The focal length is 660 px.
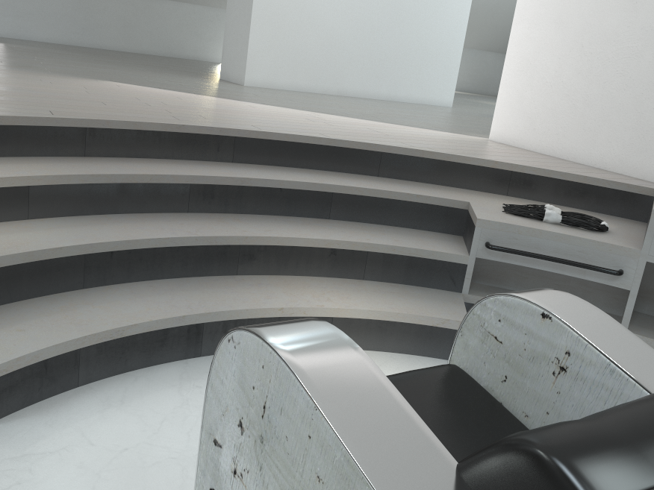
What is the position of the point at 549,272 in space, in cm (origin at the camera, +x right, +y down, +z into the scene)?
(101, 12, 304)

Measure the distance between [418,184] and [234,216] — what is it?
3.37 feet

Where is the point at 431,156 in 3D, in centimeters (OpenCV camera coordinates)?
(55, -47, 349)

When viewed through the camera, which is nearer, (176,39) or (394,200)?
(394,200)

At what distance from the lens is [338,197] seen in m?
3.17

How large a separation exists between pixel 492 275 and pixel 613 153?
1.20m

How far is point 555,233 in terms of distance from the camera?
9.24 ft

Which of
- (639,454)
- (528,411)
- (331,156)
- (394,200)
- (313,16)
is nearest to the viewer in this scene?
(639,454)

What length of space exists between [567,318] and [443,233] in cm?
185

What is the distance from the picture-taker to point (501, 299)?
1527 mm

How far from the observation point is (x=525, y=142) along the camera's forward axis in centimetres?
424

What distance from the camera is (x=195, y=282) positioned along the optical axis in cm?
262

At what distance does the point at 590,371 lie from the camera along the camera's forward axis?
1351 millimetres

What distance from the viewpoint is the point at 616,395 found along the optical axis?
4.28 ft

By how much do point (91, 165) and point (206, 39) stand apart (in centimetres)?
908

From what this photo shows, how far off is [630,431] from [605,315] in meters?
0.65

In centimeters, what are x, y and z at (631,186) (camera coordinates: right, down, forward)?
(151, -29, 331)

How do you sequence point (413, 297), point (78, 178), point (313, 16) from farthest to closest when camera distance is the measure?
point (313, 16) > point (413, 297) > point (78, 178)

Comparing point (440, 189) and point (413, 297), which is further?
point (440, 189)

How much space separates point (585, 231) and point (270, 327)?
7.10 ft

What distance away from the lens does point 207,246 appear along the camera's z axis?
8.73 feet

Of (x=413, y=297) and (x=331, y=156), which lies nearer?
(x=413, y=297)

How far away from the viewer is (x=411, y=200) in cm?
321
